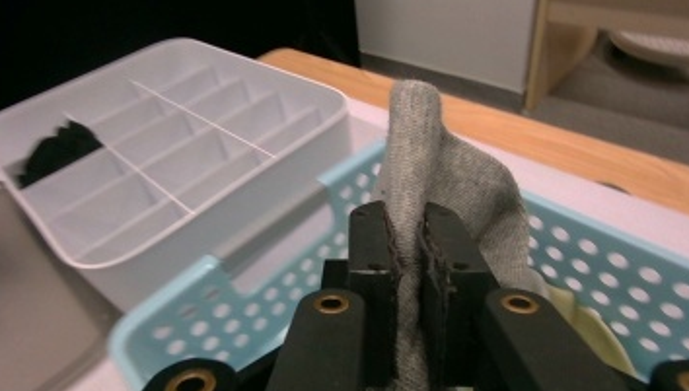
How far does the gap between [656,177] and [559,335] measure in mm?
395

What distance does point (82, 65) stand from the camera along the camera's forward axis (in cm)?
110.7

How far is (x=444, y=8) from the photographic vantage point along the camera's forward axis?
4.821 ft

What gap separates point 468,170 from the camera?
0.383 ft

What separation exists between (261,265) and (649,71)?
6.107 ft

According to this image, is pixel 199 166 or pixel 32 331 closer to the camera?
pixel 32 331

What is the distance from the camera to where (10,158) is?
437mm

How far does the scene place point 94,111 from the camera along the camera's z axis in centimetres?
49.0

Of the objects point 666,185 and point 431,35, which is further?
point 431,35

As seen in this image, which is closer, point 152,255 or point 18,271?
point 152,255

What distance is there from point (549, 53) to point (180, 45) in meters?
1.314

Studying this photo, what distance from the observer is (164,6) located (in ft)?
3.955

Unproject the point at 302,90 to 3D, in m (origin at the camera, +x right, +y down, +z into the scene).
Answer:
(-0.039, -0.099, 0.406)

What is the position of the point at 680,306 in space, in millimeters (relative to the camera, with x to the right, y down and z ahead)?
(161, 53, 192)

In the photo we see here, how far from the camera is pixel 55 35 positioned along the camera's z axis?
3.425ft

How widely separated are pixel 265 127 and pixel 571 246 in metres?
0.313

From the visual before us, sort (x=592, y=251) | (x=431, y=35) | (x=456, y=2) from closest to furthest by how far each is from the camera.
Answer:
(x=592, y=251)
(x=456, y=2)
(x=431, y=35)

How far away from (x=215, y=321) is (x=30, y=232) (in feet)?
0.935

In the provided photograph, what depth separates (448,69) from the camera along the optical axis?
160.3cm

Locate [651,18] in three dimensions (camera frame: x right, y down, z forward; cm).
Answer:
(83.3, -48.1, 112.1)

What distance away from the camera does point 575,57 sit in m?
1.636

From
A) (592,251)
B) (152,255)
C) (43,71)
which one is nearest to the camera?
(592,251)

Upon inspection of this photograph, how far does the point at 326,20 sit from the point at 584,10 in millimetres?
858
